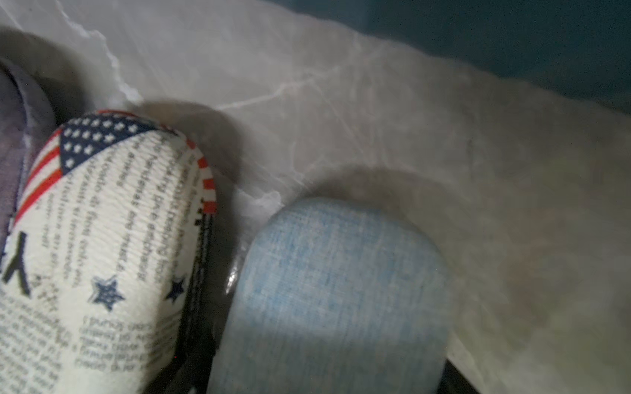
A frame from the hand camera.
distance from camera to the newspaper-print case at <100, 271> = 0.063 metres
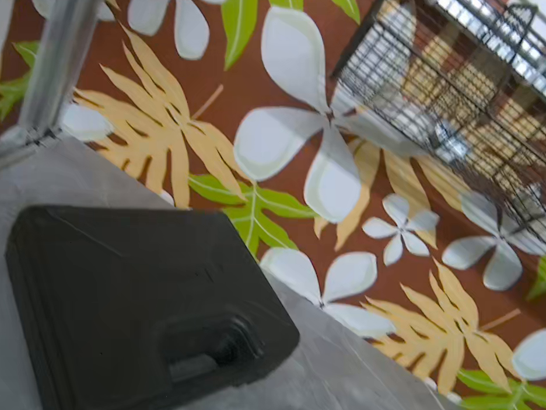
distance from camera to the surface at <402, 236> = 0.543 metres
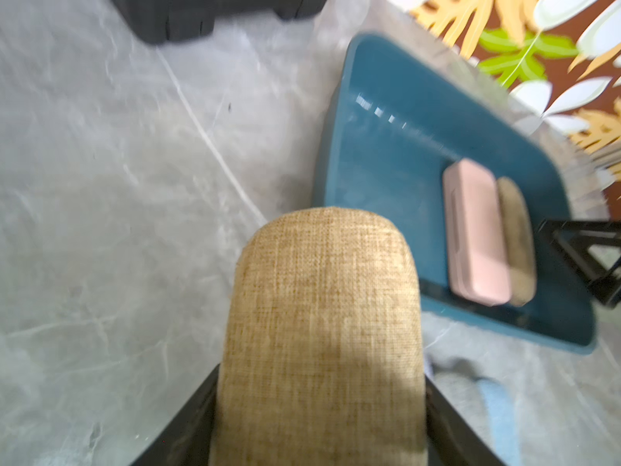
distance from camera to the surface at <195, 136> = 0.228 metres
